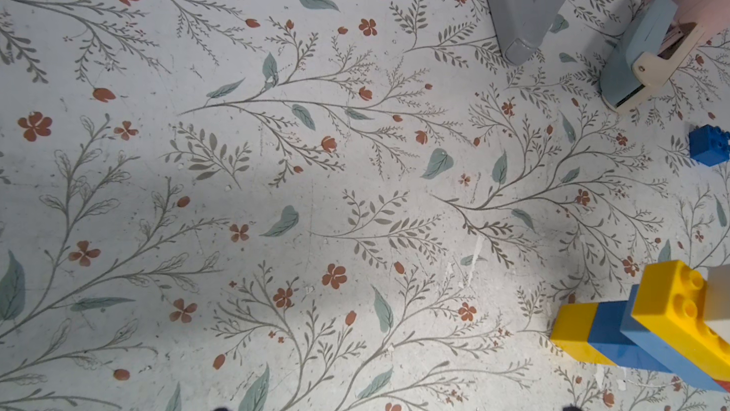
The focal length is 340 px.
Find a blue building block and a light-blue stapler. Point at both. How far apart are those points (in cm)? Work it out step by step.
Blue building block: at (712, 149), depth ≈ 36.5 cm
Light-blue stapler: at (652, 49), depth ≈ 34.2 cm
Offset across the image ≈ 12.2 cm
Depth offset = 36.5 - 34.2 = 2.3 cm
Total distance = √(offset across the image² + depth offset²) = √(12.2² + 2.3²) = 12.4 cm
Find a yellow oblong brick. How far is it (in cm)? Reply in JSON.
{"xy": [576, 315], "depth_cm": 26.2}
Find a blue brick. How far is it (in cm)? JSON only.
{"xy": [606, 336], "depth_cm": 23.1}
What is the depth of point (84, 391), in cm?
18.2
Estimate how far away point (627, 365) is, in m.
0.238
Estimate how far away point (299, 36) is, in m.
0.267
